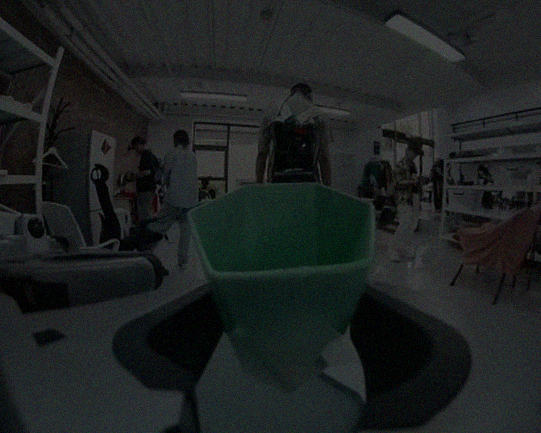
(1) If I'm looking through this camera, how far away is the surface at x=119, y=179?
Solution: ~10.8 ft.
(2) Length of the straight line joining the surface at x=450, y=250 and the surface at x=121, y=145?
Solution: ~20.3 ft.
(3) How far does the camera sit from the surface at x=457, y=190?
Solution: ~8.1 ft.
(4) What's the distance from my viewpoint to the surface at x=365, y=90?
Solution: ~10.7 ft.
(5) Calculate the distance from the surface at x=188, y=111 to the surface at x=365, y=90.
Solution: ~13.7 ft.
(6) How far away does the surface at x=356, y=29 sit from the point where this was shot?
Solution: ~5.4 ft.
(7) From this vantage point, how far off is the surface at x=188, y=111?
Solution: ~14.4 ft.
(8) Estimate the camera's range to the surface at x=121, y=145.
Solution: ~10.7 ft.
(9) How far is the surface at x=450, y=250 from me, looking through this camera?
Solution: ~8.4 ft.
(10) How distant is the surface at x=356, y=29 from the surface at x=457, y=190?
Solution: ~9.4 ft.
